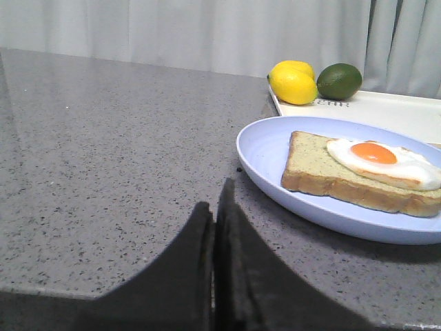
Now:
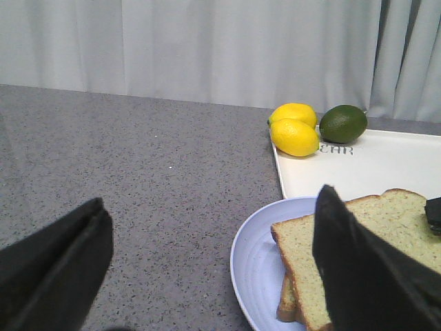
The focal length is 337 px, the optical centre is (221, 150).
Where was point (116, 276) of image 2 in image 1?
[125, 161]
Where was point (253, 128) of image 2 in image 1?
[253, 88]
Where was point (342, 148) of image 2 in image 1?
[338, 103]
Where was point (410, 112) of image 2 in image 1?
[402, 84]
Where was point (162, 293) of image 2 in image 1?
[171, 173]
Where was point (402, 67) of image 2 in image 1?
[394, 39]
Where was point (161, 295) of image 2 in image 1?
[170, 174]
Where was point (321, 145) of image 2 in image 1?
[318, 100]
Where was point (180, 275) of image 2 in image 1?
[187, 164]
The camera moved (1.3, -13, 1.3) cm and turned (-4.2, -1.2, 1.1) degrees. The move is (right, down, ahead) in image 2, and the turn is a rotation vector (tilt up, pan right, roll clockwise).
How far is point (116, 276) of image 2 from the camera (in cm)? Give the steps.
Match in image 1: (125, 161)
Lens distortion: small
Without the rotation = (125, 161) rotated by (4.2, 1.2, -1.1) degrees = (133, 138)
Parallax in y = 138 - 276 = -138 px
Pixels from centre = 138 - 150 = -12 px
Depth = (focal length · move down - pixels from centre · move ahead) / parallax = (337 · (-13) - (-12) · 1.3) / (-138) = (-4381 - (-15.6)) / (-138) = -4365.4 / (-138) = 31.6 cm
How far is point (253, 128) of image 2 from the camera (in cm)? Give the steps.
Match in image 1: (253, 88)
Lens distortion: small
Without the rotation = (253, 88) rotated by (4.2, 1.2, -1.1) degrees = (259, 61)
Parallax in y = 61 - 128 = -67 px
Pixels from centre = 61 - 150 = -89 px
Depth = (focal length · move down - pixels from centre · move ahead) / parallax = (337 · (-13) - (-89) · 1.3) / (-67) = (-4381 - (-115.7)) / (-67) = -4265.3 / (-67) = 63.7 cm
